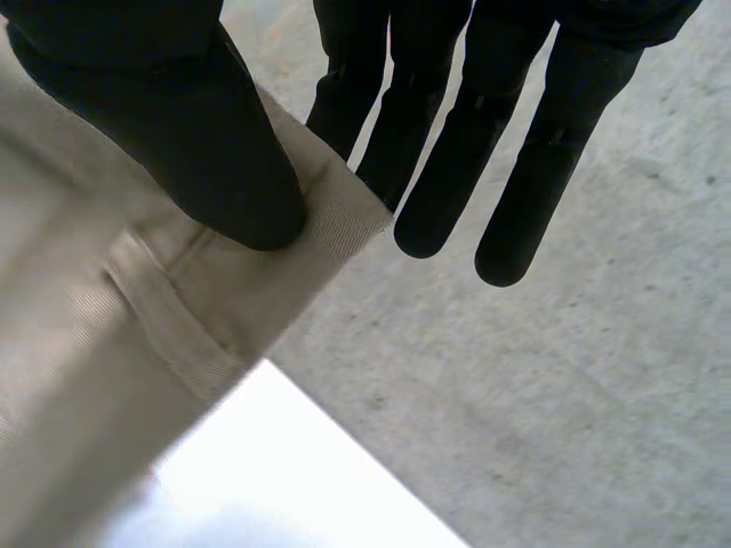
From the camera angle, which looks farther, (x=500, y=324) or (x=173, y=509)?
(x=500, y=324)

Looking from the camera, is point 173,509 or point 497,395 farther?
point 497,395

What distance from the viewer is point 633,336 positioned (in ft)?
1.945

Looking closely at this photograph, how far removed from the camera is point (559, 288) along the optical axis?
2.045 ft

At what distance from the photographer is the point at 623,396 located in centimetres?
59.8

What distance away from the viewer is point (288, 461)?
0.566 m

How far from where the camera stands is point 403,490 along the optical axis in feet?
2.216

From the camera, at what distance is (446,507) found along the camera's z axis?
0.673 meters

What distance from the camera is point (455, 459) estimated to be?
0.670m

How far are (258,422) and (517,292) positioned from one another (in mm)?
400

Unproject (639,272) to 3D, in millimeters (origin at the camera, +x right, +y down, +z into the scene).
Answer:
(366, 3, 589)

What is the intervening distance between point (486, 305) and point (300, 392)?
32.8 cm

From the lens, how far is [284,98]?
29.96 inches

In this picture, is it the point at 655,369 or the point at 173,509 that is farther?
the point at 655,369

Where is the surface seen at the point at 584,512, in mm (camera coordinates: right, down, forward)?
(308, 335, 616)

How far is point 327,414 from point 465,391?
0.226 meters

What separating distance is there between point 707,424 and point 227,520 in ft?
1.927

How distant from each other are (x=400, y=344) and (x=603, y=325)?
28.5 centimetres

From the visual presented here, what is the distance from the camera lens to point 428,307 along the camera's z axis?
2.238 feet

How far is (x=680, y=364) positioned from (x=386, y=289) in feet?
1.327

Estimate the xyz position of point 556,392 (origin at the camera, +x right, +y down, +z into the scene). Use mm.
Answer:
(273, 171, 626)
